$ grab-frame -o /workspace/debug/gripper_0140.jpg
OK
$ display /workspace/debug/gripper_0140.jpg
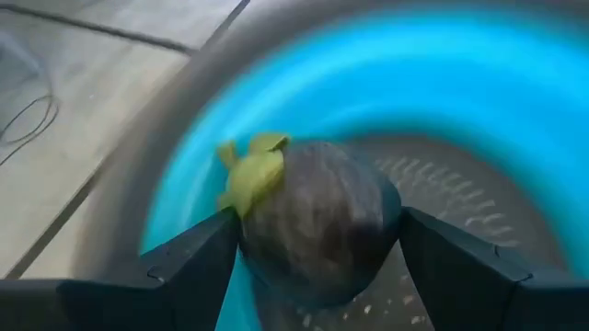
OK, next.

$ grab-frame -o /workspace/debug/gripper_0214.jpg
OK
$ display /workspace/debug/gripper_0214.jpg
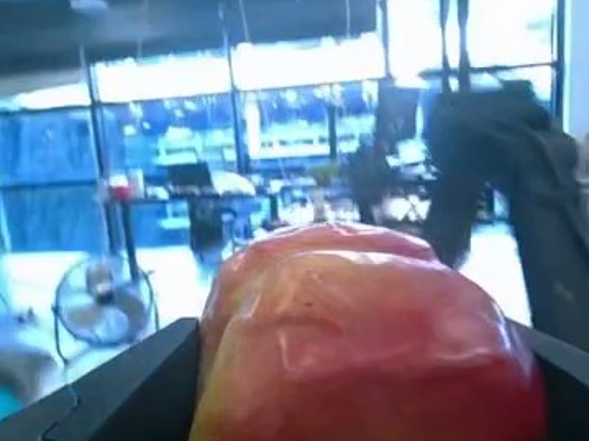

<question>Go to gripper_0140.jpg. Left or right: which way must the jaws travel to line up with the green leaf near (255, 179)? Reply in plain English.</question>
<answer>The green leaf near (255, 179)? left.</answer>
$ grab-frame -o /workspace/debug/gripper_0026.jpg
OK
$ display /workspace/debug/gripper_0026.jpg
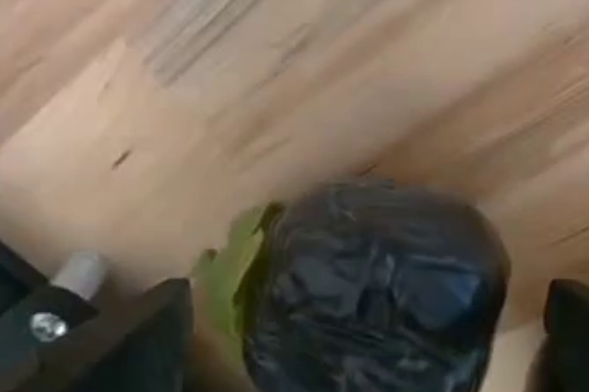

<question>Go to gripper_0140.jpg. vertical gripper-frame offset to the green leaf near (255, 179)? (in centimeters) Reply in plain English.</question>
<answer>Should be 1.8cm up.</answer>
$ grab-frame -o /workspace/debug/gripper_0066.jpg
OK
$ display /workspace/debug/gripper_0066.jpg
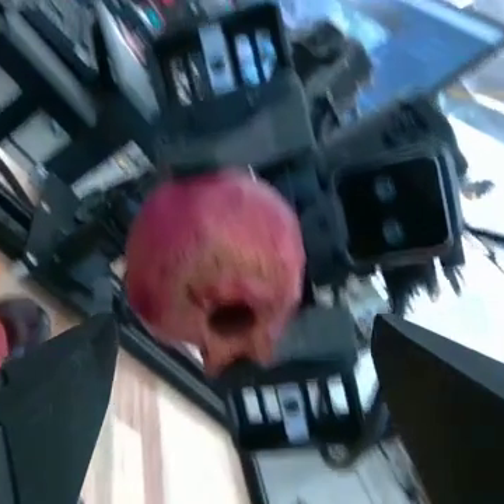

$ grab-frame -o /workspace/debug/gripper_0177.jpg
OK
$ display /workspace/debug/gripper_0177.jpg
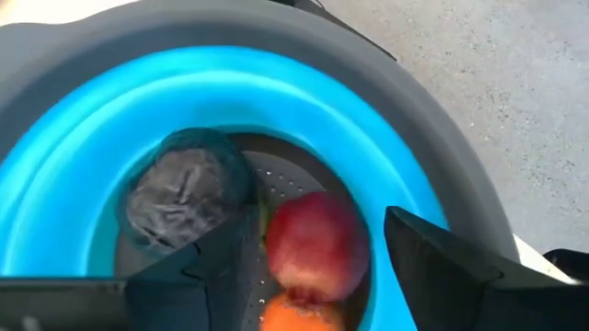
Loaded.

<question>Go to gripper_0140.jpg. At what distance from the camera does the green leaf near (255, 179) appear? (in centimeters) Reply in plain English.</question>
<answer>The camera is 9.9cm from the green leaf near (255, 179).</answer>
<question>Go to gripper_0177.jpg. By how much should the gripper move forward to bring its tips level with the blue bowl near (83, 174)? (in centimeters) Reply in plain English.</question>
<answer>2.7cm forward.</answer>
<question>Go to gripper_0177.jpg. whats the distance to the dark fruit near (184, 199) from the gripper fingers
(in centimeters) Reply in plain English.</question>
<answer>That's about 5.5cm.</answer>
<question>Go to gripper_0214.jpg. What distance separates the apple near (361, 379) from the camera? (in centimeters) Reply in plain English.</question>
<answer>About 7.3cm.</answer>
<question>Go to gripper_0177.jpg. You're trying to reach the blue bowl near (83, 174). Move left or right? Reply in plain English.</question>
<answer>Going by the photo, left.</answer>
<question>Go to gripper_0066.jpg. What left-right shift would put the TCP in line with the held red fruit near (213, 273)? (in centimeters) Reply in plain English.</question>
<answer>0.8cm left or so.</answer>
